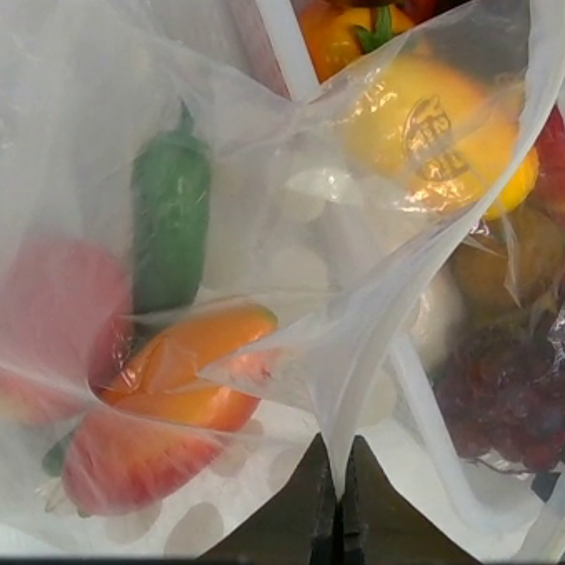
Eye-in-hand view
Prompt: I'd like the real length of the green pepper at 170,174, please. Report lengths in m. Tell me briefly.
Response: 0.08 m or so.

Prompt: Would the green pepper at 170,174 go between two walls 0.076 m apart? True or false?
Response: true

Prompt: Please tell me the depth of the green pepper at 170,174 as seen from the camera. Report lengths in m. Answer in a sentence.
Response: I'd say 0.29 m.

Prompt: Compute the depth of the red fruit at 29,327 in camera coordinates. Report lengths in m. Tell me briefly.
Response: Approximately 0.28 m.

